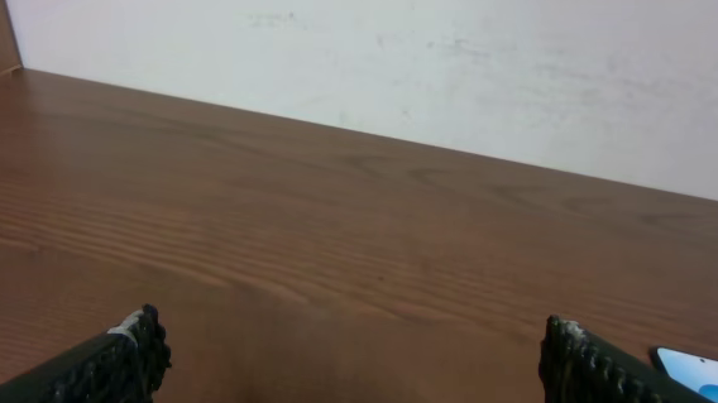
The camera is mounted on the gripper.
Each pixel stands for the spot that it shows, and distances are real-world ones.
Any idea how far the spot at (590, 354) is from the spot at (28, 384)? 10.0 centimetres
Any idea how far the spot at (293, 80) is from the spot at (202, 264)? 34.6 centimetres
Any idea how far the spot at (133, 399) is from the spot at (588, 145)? 65.4 centimetres
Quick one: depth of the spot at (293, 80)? 59.4 centimetres
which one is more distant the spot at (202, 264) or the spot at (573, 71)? the spot at (573, 71)
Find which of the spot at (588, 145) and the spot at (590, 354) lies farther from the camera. the spot at (588, 145)
